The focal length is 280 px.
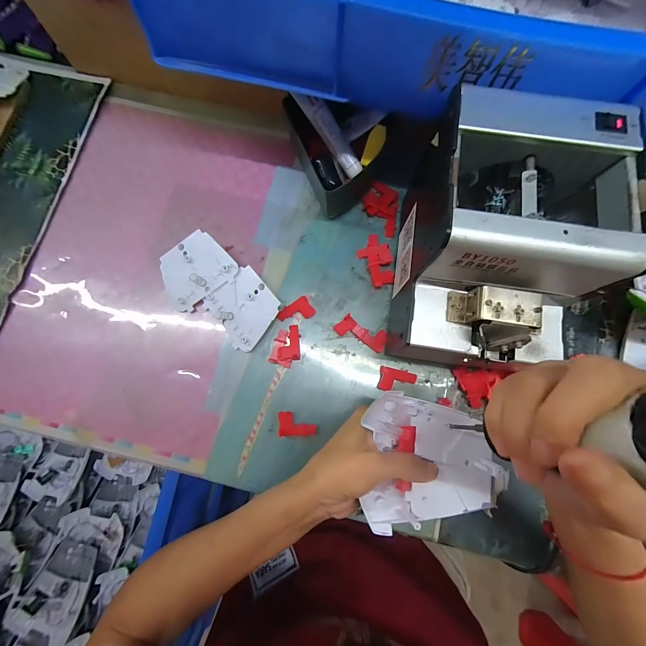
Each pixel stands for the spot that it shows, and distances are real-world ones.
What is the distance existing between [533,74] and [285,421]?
13.27 inches

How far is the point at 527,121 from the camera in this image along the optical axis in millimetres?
194

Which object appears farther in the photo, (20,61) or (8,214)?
(20,61)

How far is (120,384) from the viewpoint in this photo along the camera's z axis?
0.303 m

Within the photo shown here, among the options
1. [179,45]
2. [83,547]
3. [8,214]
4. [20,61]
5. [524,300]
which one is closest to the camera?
[524,300]

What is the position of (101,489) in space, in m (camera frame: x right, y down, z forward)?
(-0.393, 0.295, 0.502)

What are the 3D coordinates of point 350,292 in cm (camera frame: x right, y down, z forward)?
(3.1, -3.4, 31.6)

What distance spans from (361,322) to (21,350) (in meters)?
0.368

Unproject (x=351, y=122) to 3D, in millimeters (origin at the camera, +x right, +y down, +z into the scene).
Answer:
(31, -220, 312)

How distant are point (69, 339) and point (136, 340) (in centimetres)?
7.1

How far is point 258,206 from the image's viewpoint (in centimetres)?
33.8

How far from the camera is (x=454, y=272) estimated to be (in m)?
0.235

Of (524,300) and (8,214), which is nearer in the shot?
(524,300)

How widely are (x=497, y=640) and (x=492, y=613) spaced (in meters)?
0.064

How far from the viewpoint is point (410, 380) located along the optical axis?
293 millimetres

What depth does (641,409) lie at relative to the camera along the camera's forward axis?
4.04 inches

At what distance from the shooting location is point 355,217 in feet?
1.099

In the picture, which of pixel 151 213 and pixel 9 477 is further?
pixel 9 477

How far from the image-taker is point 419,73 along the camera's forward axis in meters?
0.216

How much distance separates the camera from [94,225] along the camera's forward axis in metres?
0.331

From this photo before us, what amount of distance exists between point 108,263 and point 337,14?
31.5 cm

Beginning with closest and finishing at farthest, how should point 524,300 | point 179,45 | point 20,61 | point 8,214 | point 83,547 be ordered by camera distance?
point 524,300 < point 179,45 < point 8,214 < point 20,61 < point 83,547
